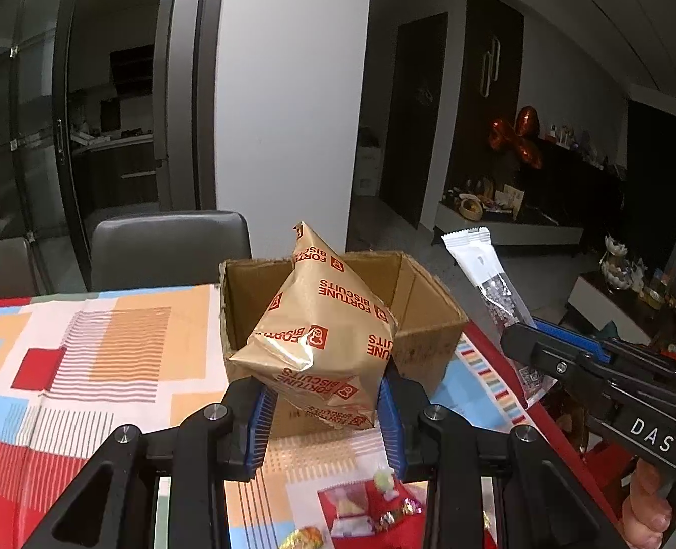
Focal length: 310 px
### Please report the distance between the lens and the bar at (490, 277). Round it. Tell me briefly.
Depth: 16 centimetres.

### Please report the distance between the lens and the colourful patchwork cloth at (77, 352). Round it. Tell me briefly.
Depth: 35 centimetres.

### Please report the distance between the lens and the open cardboard box at (430, 337). Round it. Tell me briefly.
Depth: 28 centimetres.

### Please report the distance between the lens and the spot at (527, 64). Round it. Tell me briefly.
Depth: 190 centimetres.

### Please report the distance between the lens and the spot at (218, 306). Round it. Tell me briefly.
Depth: 50 centimetres.

